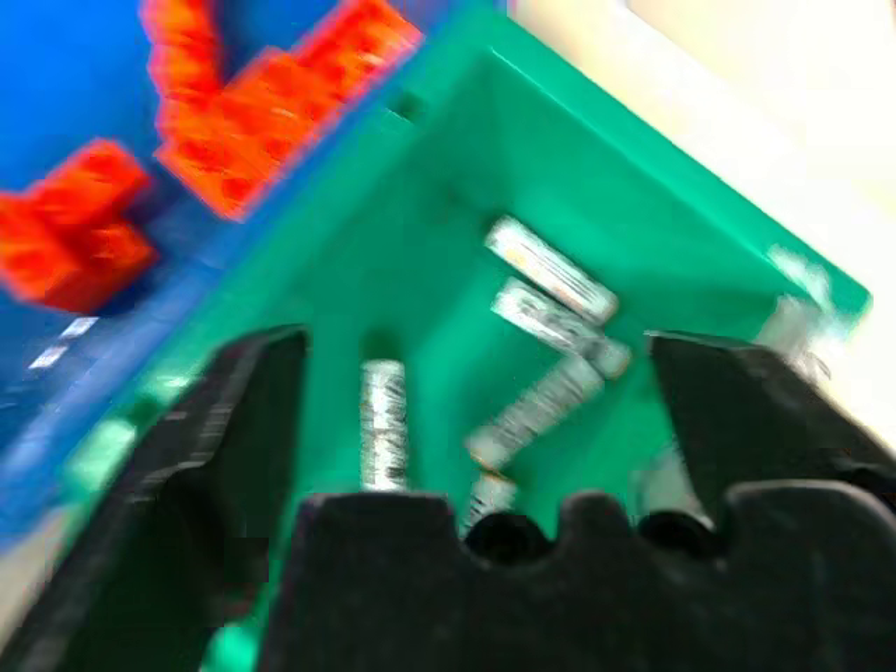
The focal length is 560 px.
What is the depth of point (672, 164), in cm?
13.3
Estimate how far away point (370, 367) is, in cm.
18.8
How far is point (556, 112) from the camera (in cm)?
13.6
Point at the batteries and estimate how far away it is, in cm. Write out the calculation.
Pixel: (548, 269)
Edges: (492, 226), (611, 315)
Size in the image = √((611 - 492)² + (315 - 226)²) = 149 px
Actual size ≈ 5.5 cm
Distance = focal length · actual size / size in the image = 560 · 5.5 / 149 = 20.7 cm
